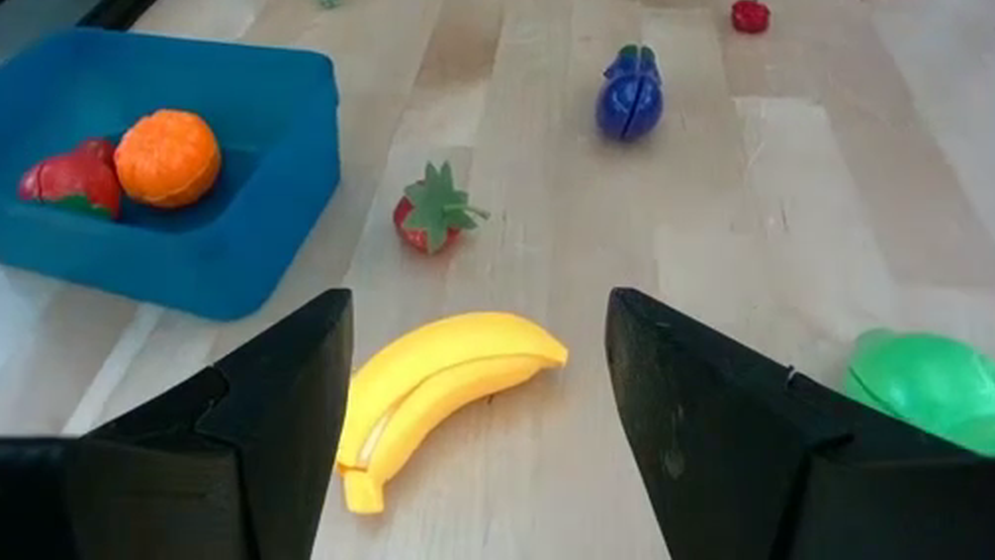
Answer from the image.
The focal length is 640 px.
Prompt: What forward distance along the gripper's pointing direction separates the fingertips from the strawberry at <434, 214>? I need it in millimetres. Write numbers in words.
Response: One hundred seventy-three millimetres.

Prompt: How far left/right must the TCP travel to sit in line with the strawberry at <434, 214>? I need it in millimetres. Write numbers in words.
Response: Left seven millimetres.

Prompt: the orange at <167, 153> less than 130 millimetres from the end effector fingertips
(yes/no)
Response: No.

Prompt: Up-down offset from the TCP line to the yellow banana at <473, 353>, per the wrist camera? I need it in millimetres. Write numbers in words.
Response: Down sixty-nine millimetres.

